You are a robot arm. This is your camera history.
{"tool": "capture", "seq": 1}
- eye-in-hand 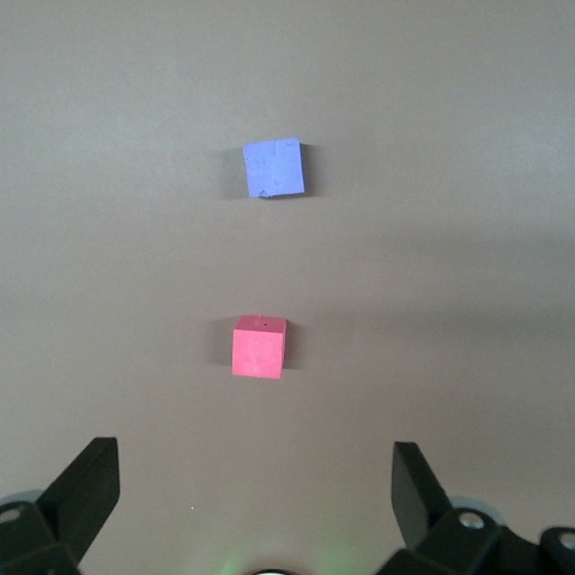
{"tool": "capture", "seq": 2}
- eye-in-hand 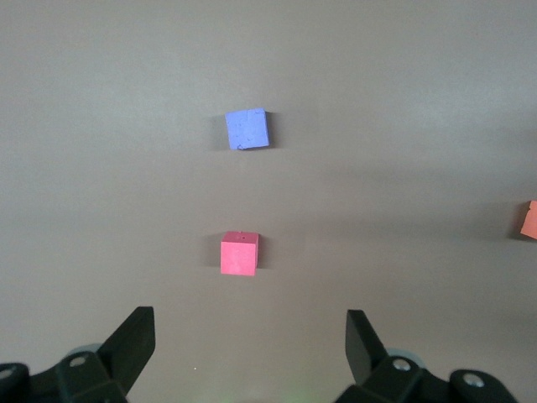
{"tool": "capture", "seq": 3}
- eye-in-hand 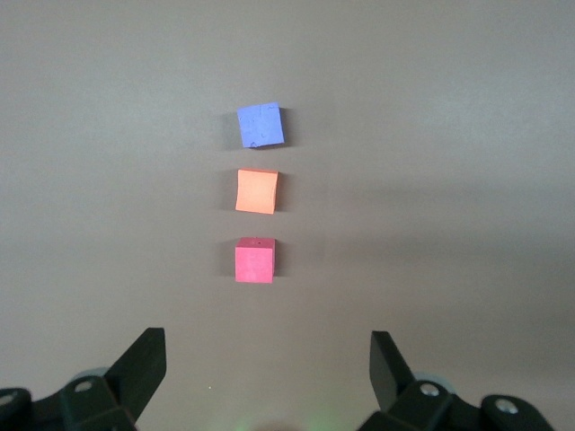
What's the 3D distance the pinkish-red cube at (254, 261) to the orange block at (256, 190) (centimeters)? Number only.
11.2

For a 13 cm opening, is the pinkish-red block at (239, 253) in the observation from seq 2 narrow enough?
Yes

